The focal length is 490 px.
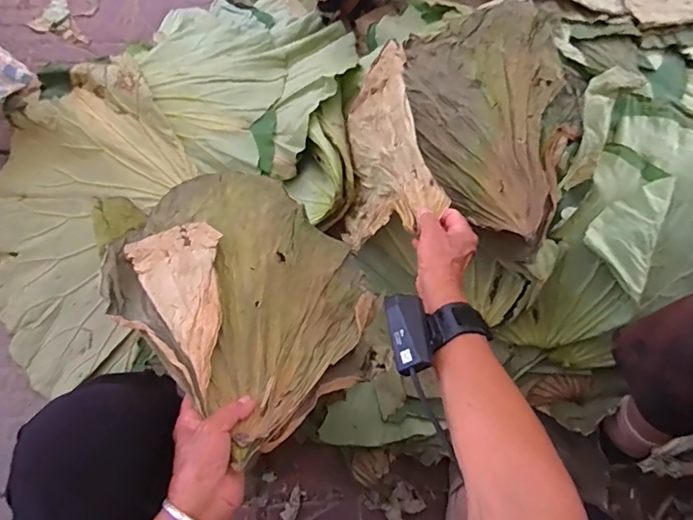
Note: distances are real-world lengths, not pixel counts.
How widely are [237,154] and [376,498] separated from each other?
622 mm

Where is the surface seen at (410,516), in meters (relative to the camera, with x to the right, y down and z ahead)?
(0.104, 0.419, 0.797)

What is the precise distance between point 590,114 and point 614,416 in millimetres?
457

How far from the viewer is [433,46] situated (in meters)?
0.759

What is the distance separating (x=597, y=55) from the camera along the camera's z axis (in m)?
0.734

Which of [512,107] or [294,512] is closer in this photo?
[512,107]

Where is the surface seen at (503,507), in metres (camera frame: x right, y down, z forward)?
(0.109, 0.171, 0.338)

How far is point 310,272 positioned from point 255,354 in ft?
0.470

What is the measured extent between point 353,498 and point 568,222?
54.5 cm

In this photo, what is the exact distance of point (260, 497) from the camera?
784 millimetres

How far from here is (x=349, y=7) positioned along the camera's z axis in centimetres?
104.7

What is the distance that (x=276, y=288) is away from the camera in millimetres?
544

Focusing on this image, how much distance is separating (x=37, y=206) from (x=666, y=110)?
103.7 centimetres

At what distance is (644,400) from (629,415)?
5.8 centimetres

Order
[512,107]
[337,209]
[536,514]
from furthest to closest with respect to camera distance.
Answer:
[337,209], [512,107], [536,514]

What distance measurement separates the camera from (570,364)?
76.6cm

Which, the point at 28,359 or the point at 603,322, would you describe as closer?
the point at 603,322

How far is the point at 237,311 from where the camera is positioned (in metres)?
0.502

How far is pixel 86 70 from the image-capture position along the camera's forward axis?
33.60 inches

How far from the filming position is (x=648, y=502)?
81.6 cm

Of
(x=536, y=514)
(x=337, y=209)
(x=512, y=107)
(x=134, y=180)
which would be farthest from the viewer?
(x=134, y=180)

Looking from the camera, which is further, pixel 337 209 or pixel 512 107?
pixel 337 209

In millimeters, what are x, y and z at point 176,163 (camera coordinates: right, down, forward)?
(-298, -169, 855)
